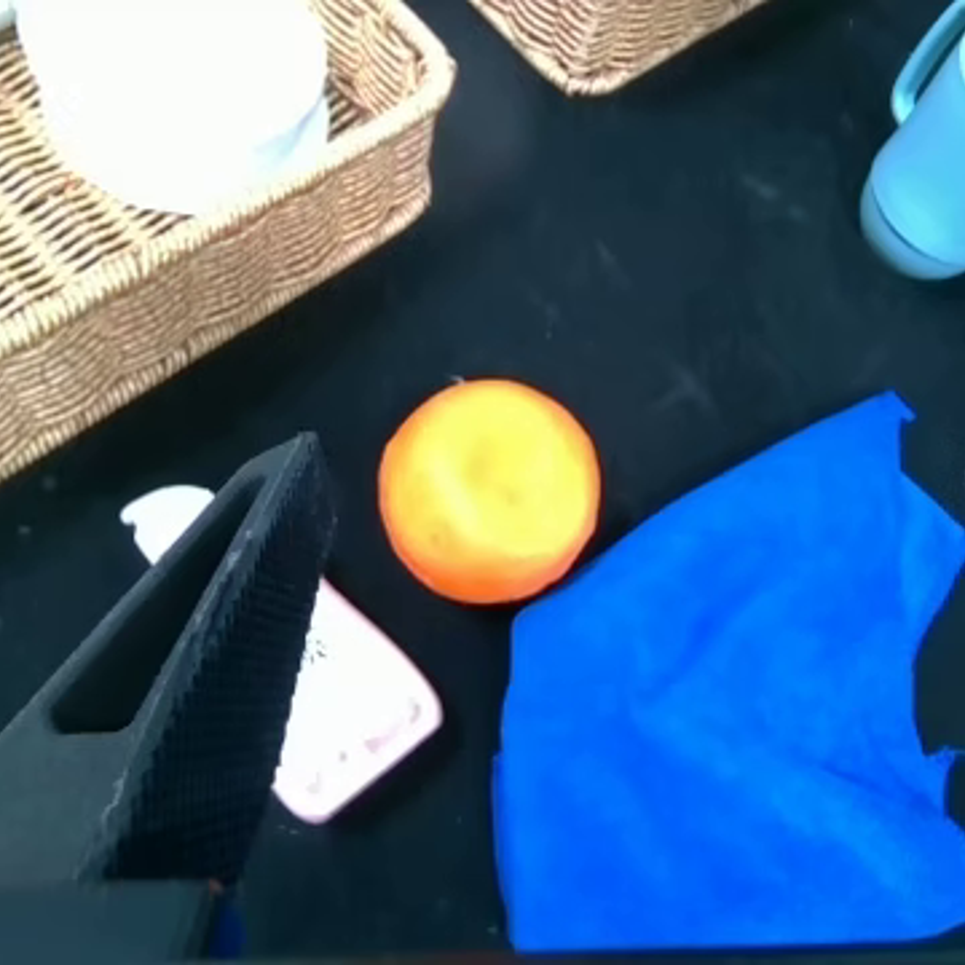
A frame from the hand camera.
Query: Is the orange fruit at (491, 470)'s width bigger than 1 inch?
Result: Yes
